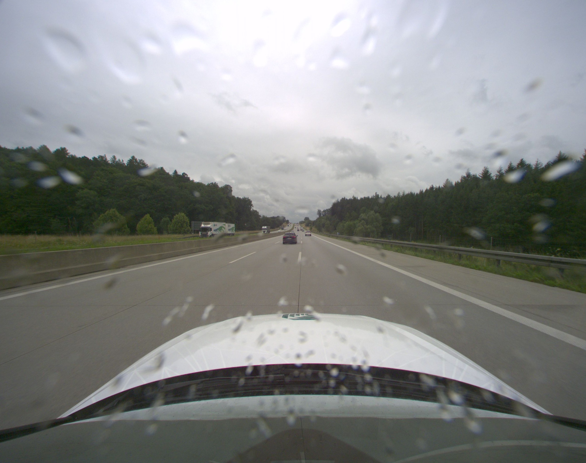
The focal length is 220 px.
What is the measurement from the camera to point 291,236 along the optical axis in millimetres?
25001

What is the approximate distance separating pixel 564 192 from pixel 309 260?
87.7 meters

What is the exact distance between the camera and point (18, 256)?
6.75 meters

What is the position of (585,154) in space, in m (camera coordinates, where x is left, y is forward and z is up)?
(-98.58, 74.94, 25.35)

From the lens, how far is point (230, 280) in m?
6.98

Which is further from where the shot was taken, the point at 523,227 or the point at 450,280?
the point at 523,227

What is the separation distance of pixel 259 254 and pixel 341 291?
34.1 feet

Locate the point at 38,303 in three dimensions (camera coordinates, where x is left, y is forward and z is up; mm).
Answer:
(5770, 4894, -1619)

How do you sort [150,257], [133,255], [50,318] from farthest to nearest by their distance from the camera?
[150,257] > [133,255] > [50,318]

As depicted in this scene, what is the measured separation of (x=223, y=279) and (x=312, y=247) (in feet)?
48.1

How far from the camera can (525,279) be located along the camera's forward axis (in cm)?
658

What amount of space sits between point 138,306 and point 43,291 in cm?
382

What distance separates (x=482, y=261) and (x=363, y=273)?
615 centimetres

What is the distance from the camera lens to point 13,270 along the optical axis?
21.6 ft

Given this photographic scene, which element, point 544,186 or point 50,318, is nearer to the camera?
point 50,318

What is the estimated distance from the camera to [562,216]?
2238 inches

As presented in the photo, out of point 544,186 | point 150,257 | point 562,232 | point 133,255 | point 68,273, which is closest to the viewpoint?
point 68,273

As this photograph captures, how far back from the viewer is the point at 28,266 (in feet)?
22.9

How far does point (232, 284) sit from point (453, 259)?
33.1 ft

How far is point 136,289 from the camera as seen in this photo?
601cm

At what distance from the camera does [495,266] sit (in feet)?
25.6

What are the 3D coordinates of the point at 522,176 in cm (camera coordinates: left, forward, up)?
(-7590, 7373, 1792)

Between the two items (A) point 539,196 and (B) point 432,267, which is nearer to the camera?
(B) point 432,267
